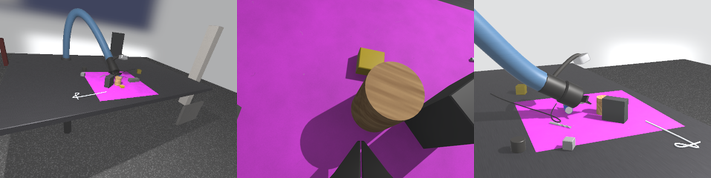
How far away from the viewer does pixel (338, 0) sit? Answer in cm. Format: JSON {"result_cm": 21.2}
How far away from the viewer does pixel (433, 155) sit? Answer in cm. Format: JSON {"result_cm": 16.6}
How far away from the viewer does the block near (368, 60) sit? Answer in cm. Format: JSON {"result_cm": 17.3}
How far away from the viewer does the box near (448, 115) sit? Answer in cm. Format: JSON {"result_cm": 11.9}
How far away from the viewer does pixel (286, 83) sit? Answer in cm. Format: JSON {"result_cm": 16.3}
